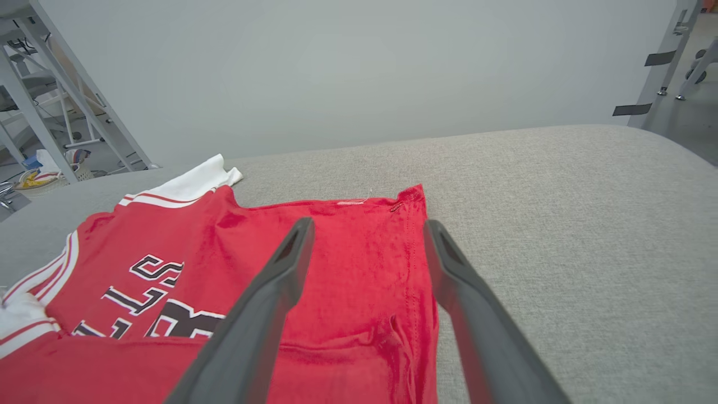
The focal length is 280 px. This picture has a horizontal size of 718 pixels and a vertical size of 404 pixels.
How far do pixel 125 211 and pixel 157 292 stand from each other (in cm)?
14.8

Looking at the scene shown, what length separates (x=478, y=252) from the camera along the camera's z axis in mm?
221

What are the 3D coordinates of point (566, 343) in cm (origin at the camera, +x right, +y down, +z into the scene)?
(12.6, 8.7, 16.3)

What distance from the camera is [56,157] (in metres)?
1.01

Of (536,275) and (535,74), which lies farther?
(535,74)

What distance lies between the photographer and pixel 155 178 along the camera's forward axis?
437mm

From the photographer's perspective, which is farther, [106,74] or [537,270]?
[106,74]

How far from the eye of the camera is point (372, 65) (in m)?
0.53

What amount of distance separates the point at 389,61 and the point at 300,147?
288 mm

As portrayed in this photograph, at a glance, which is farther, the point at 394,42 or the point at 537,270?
the point at 394,42

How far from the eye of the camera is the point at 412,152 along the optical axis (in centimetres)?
37.2

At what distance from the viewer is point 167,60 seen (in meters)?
0.58

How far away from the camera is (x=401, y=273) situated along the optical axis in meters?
0.21

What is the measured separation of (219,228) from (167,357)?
0.377ft

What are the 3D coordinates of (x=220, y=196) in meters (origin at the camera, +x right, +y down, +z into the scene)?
(-0.149, -0.005, 0.299)

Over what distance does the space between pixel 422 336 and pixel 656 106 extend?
0.68 meters

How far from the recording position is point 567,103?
20.68 inches

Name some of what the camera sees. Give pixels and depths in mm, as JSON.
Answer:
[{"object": "garment", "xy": [348, 264], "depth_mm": 229}]
